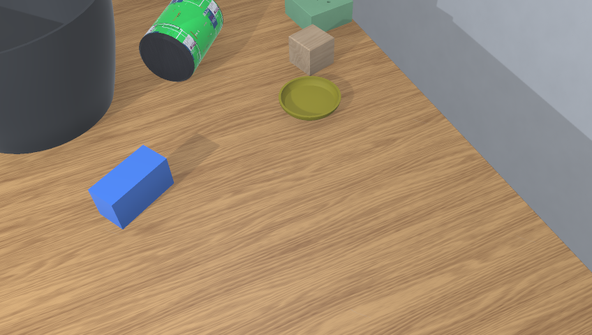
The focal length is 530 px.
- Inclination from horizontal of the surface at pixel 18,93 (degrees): 79°
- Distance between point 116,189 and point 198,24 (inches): 10.1 inches
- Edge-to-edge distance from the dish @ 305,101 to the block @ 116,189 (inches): 6.2 inches
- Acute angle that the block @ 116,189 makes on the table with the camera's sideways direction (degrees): 54°
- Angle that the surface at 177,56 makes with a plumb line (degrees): 0°
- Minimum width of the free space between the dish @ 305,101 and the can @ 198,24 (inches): 4.4 inches
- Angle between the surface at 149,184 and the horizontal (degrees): 90°
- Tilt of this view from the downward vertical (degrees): 41°
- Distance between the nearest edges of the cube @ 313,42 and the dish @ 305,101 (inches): 0.5 inches
